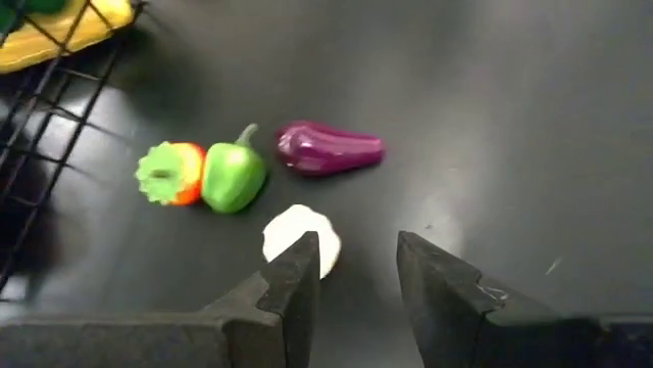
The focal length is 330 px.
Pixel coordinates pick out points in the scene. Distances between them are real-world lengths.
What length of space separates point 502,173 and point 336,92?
0.100m

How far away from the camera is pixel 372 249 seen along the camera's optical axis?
0.560ft

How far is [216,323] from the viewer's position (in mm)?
34

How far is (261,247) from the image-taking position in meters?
0.177

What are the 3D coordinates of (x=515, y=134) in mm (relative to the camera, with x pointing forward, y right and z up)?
(175, 99, 28)

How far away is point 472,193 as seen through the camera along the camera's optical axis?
171mm

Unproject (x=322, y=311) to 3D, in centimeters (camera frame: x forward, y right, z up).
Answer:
(16.7, -0.3, -6.3)

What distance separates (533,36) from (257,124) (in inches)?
6.48

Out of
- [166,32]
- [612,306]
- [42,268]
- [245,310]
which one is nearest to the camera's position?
[245,310]

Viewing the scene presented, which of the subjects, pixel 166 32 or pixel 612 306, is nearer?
pixel 612 306

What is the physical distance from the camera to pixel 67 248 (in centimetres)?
18.9

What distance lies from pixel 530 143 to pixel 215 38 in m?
0.194

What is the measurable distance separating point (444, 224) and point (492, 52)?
0.102 meters

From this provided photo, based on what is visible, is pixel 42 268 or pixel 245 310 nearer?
pixel 245 310

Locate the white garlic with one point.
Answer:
(294,234)

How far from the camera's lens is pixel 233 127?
0.635 feet

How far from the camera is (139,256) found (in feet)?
0.602

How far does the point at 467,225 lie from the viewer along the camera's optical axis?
168mm
